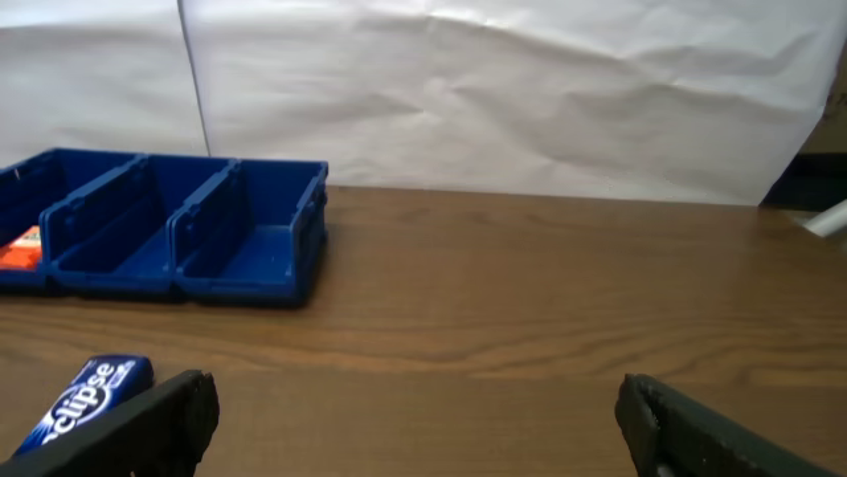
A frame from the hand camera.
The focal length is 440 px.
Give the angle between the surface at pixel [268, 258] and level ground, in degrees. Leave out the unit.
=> 1
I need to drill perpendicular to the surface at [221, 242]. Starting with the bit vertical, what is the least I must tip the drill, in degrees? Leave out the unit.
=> 88
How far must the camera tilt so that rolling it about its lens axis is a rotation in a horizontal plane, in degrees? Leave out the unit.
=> 60
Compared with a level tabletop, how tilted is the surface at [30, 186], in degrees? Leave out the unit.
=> 88
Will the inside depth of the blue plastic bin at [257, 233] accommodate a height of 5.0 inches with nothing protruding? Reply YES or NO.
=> NO.
